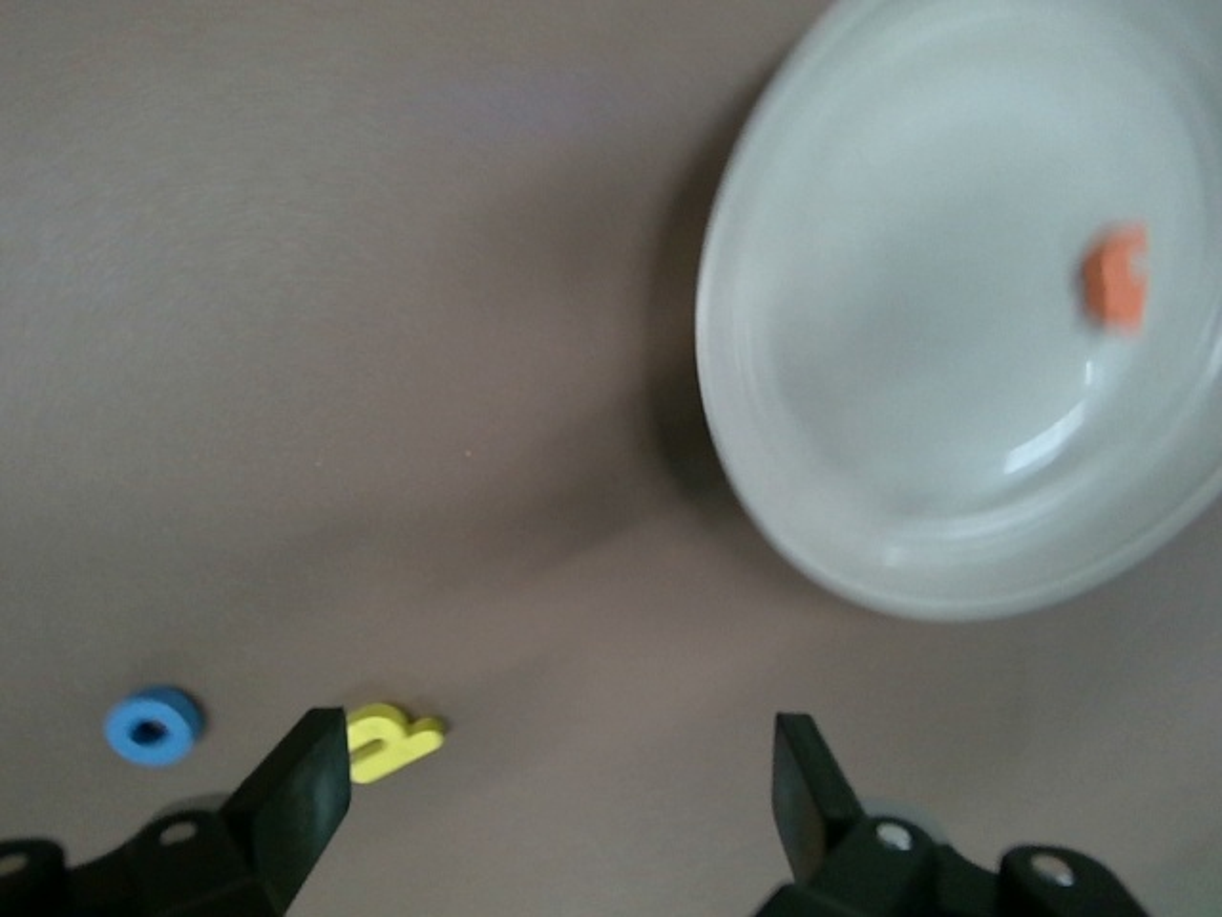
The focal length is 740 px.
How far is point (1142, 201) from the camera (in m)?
0.227
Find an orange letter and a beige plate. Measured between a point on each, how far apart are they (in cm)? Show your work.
Orange letter: at (1112, 277), depth ≈ 22.7 cm
Beige plate: at (860, 480), depth ≈ 24.4 cm
Difference in the image plane ≈ 9.6 cm
Depth difference = 24.4 - 22.7 = 1.7 cm
Total distance = √(difference in the image plane² + depth difference²) = √(9.6² + 1.7²) = 9.7 cm
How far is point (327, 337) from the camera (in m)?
0.209
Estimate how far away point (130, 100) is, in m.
0.183
